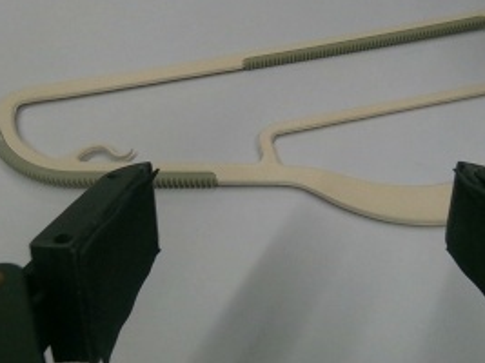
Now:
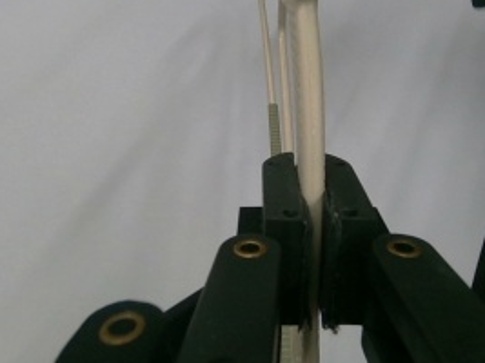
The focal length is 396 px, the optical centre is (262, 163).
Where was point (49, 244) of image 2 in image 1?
[52, 122]
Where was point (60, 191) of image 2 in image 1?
[71, 72]
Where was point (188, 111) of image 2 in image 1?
[226, 2]
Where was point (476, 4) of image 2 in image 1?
moved
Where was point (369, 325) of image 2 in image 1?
on the gripper
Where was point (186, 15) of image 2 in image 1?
out of view
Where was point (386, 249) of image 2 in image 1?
on the gripper
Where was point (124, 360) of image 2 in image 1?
on the gripper
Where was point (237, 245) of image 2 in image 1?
on the gripper
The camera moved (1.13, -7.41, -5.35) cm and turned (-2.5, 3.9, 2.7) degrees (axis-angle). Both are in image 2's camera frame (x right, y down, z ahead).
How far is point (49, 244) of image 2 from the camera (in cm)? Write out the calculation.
Match in image 1: (52, 122)
Lens distortion: small
With the camera's turn undone = (52, 122) rotated by (2.5, -3.9, -2.7) degrees = (13, 114)
Disparity in y = 114 - 244 = -130 px
Pixels from centre = 114 - 163 = -49 px
Depth = (focal length * move down - pixels from centre * move ahead) / disparity = (396 * (-7.41) - (-49) * (-5.35)) / (-130) = (-2934.36 - 262.15) / (-130) = -3196.51 / (-130) = 24.6 cm
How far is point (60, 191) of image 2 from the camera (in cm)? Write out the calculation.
Match in image 1: (71, 72)
Lens distortion: small
With the camera's turn undone = (71, 72) rotated by (2.5, -3.9, -2.7) degrees = (30, 60)
Disparity in y = 60 - 191 = -131 px
Pixels from centre = 60 - 163 = -103 px
Depth = (focal length * move down - pixels from centre * move ahead) / disparity = (396 * (-7.41) - (-103) * (-5.35)) / (-131) = (-2934.36 - 551.05) / (-131) = -3485.41 / (-131) = 26.6 cm
